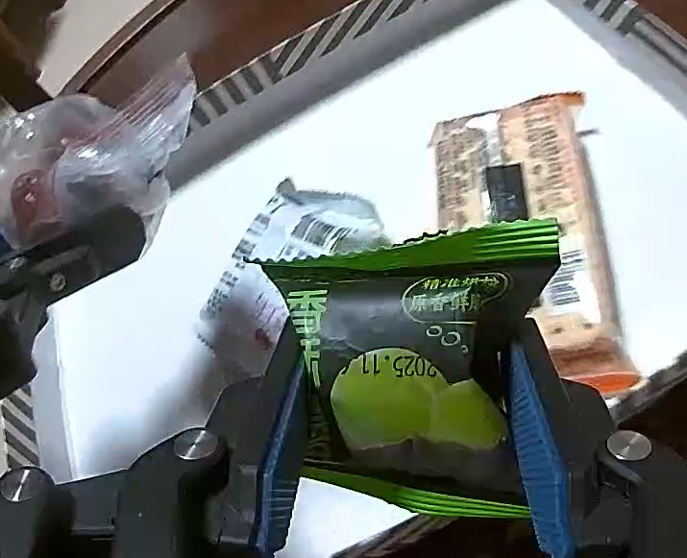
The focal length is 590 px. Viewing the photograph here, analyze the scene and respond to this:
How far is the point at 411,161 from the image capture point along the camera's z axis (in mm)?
259

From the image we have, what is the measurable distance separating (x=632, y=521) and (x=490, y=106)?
0.734ft

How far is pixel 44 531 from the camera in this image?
6.7cm

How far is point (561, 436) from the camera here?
0.081 meters

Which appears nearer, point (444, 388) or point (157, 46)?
point (444, 388)

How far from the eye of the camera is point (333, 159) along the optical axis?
276 mm

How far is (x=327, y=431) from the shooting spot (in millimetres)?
113

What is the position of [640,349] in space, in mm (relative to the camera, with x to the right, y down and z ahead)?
(100, 26, 183)

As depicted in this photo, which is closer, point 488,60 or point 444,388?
point 444,388

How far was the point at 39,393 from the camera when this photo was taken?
10.32 inches

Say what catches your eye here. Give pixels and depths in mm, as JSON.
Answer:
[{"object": "orange cracker pack", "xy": [556, 184], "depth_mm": 201}, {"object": "green snack packet", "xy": [416, 366], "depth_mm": 103}]

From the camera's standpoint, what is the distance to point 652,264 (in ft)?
0.639

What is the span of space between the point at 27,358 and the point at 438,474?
3.70 inches

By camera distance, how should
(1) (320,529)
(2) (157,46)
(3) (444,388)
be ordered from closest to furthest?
(3) (444,388), (1) (320,529), (2) (157,46)

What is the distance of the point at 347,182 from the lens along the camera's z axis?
267 mm

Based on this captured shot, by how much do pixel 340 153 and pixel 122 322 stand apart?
137mm

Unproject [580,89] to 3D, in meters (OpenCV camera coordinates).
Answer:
(0.106, -0.084, 0.241)

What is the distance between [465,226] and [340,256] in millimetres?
106
